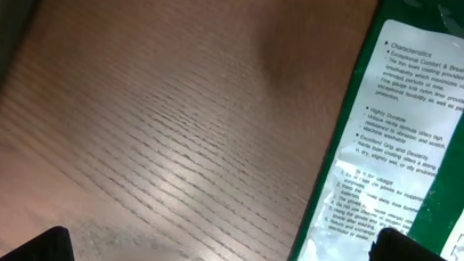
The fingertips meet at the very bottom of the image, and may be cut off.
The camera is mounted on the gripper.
Q1. How far off are the gripper fingertips from the teal packet near (x=452, y=163) (mm)? Just the number.
A1. 151

